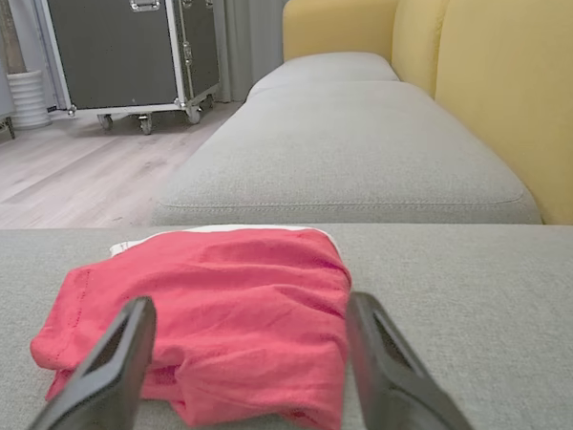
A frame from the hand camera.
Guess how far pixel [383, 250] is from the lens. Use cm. About 40.6 cm from the camera.
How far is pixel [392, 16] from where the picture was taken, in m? 2.674 m.
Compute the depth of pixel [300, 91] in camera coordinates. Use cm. Maybe 141.7 cm.
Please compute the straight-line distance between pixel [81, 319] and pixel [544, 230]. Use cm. Around 42.2 cm.
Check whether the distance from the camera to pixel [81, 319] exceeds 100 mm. yep
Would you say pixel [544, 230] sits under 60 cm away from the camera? yep
